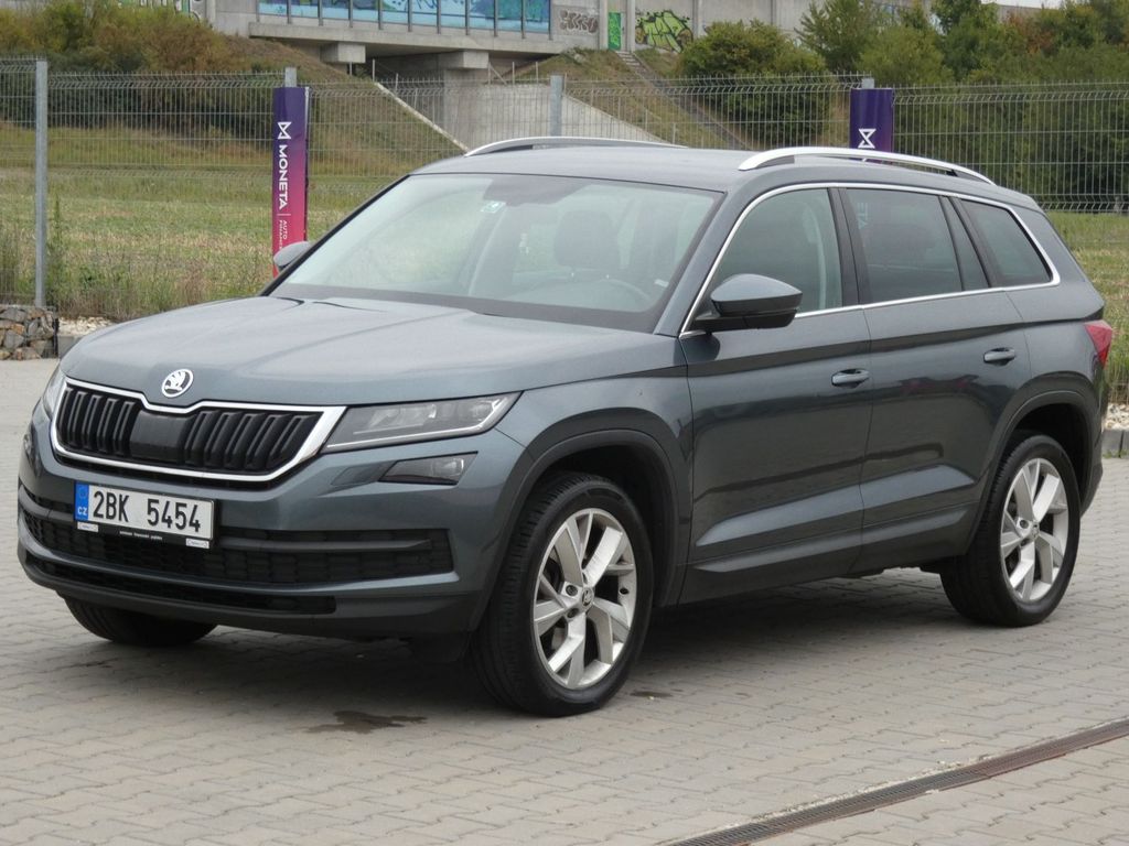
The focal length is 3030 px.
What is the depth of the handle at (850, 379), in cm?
957.2
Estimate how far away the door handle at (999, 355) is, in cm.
1038.5
